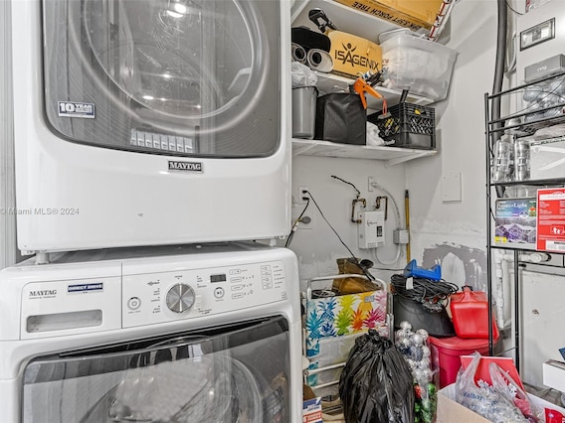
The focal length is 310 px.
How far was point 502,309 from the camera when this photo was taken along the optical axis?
1.79 metres

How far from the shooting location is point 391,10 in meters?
1.82

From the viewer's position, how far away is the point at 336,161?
215 centimetres

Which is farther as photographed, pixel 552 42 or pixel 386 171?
pixel 386 171

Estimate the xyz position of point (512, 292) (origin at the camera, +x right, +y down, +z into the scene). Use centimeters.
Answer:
(130, 46, 180)

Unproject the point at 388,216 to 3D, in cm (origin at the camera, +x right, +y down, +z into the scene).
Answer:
(80, 4, 237)

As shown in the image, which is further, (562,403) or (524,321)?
(524,321)

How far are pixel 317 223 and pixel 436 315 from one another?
0.85 metres

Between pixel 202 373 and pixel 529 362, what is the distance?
180cm

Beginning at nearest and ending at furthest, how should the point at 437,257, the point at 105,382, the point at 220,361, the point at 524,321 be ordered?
1. the point at 105,382
2. the point at 220,361
3. the point at 524,321
4. the point at 437,257

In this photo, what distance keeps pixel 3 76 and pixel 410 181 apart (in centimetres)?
238

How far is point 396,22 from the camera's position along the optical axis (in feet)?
6.34

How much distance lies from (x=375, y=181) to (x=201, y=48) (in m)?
1.71

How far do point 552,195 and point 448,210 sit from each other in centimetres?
95

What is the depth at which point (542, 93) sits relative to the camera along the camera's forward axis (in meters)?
1.42

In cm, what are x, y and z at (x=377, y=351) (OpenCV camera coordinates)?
(44, 65, 144)

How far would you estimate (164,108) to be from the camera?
0.83m

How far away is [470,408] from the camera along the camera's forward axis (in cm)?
133

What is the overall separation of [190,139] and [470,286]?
1930 millimetres

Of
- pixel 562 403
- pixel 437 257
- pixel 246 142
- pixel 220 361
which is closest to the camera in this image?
pixel 220 361

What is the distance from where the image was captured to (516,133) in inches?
64.5

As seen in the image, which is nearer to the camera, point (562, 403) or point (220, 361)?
point (220, 361)

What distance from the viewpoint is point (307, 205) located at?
6.64ft
